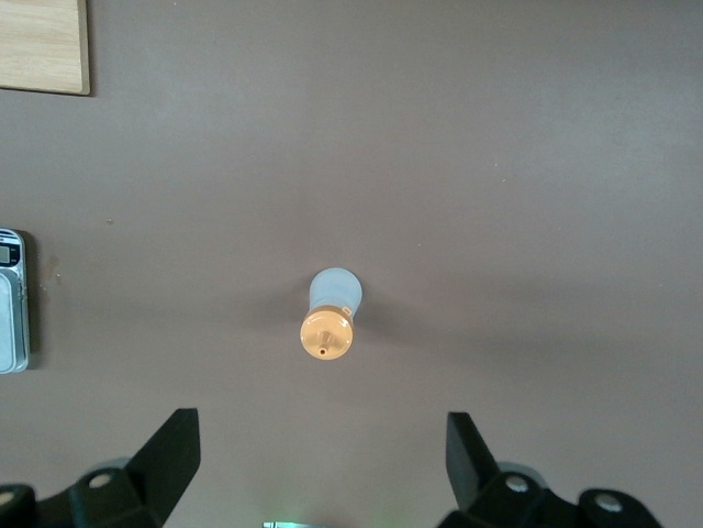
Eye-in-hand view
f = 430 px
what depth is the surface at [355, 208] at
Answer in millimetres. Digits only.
555
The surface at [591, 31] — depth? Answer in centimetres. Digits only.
50.4
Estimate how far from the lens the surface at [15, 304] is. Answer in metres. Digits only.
0.563
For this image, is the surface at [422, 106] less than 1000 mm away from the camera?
yes
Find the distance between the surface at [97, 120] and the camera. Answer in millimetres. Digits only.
535
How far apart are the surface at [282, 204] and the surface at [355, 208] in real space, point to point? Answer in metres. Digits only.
0.095
